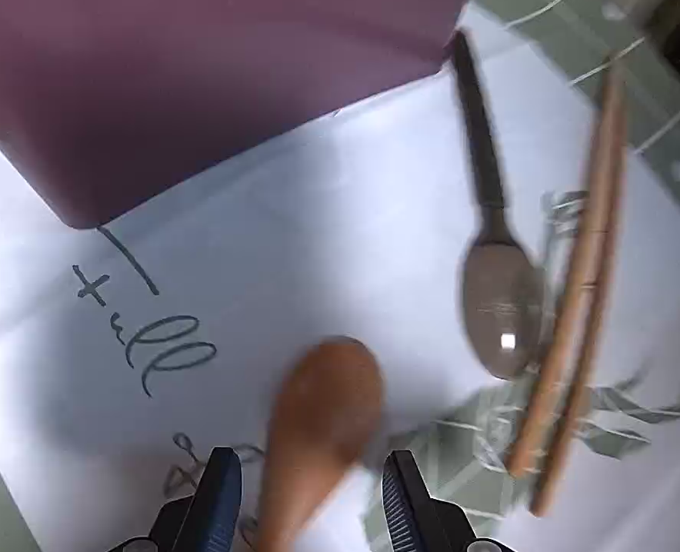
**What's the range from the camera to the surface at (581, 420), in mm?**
146 millimeters

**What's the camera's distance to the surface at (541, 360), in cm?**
15.3 centimeters

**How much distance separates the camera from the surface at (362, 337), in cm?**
15.0 centimeters

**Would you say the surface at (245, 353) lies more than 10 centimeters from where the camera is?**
Yes

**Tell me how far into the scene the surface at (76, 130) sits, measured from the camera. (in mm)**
115 millimeters

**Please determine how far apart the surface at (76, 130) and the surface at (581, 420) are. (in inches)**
7.3 inches

